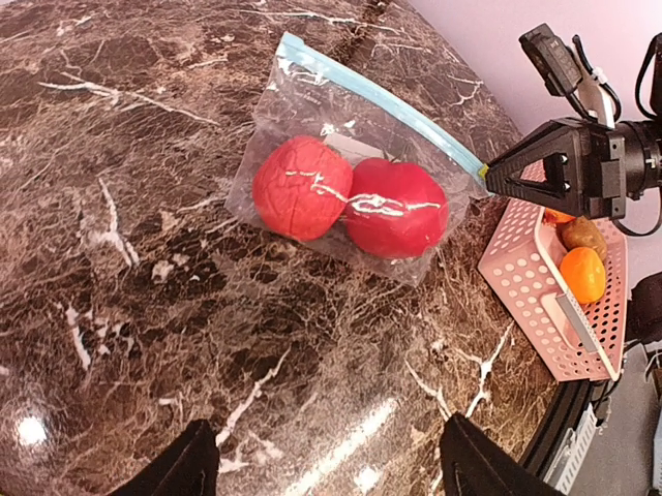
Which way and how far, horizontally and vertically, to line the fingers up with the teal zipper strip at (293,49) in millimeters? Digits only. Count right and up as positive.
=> [-21, +121]
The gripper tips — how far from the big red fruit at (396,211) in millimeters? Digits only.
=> 163
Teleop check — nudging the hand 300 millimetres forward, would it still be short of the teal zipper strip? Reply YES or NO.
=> NO.
